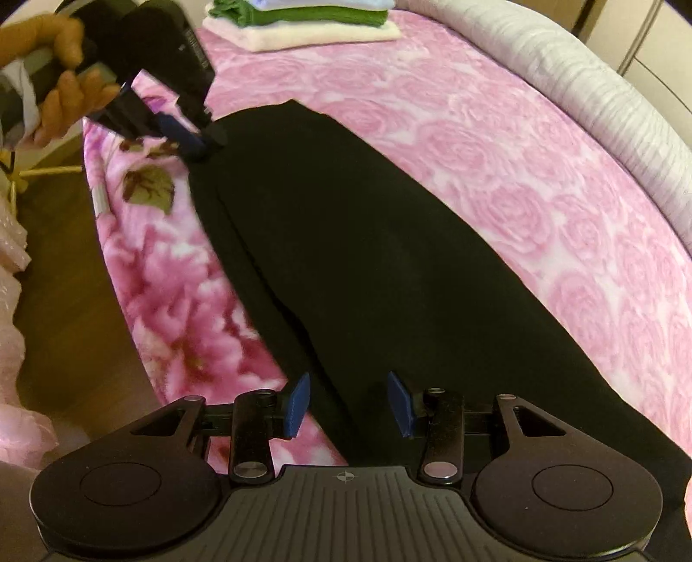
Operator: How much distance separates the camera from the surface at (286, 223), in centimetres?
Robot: Its depth is about 22.5 cm.
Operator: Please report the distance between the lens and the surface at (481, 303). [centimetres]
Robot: 22.2 cm from the camera.
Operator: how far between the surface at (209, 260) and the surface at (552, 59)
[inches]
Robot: I get 30.5 in.
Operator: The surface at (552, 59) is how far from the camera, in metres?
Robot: The surface at (552, 59) sits about 0.445 m away.
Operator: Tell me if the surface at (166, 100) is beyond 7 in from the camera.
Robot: yes
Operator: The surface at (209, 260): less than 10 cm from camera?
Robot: no
